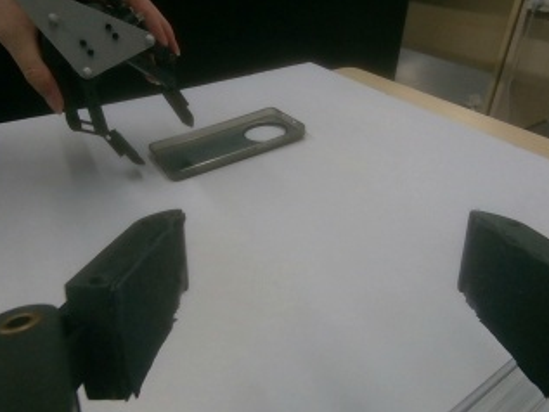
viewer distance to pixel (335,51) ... 135 centimetres
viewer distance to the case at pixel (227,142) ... 43 centimetres
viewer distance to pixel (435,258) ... 27 centimetres
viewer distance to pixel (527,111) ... 175 centimetres
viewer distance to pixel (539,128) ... 186 centimetres
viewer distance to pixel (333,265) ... 27 centimetres
